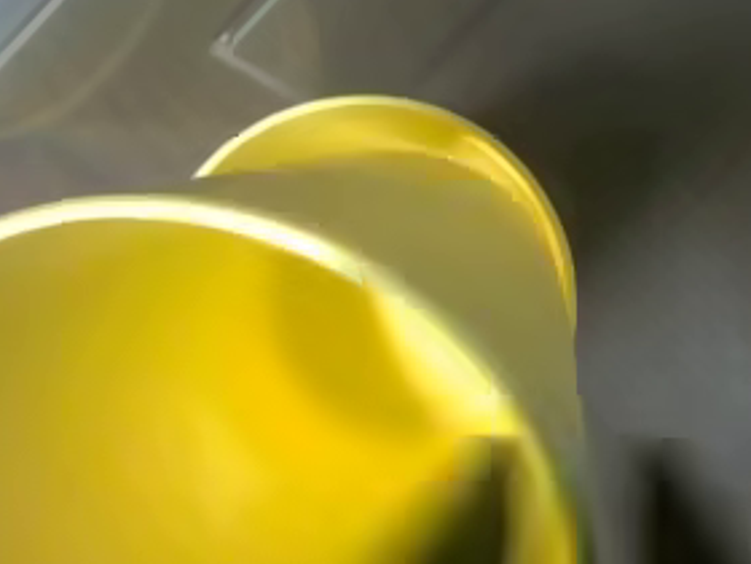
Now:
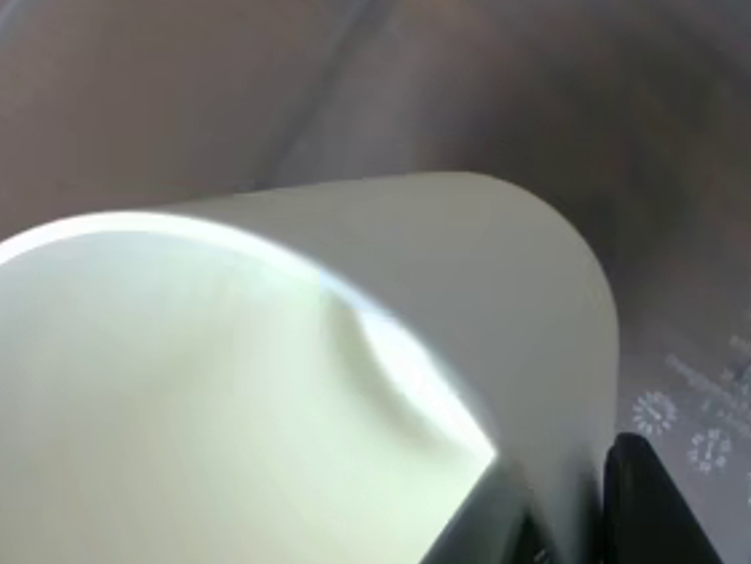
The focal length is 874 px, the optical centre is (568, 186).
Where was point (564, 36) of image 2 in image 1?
out of view
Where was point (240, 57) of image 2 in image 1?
out of view
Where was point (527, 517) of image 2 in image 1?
on the gripper
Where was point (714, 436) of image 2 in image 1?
out of view
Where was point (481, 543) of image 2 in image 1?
on the gripper
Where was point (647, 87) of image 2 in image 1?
out of view
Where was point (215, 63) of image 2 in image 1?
out of view
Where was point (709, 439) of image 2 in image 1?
out of view
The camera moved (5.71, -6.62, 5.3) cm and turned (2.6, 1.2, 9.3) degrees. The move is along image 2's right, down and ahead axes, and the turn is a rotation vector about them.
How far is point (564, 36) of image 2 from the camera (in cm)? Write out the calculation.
Same point in image 1: out of view, so can't triangulate
Depth ≈ 19.9 cm
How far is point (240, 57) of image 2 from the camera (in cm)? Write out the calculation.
Same point in image 1: out of view, so can't triangulate
Depth ≈ 19.7 cm
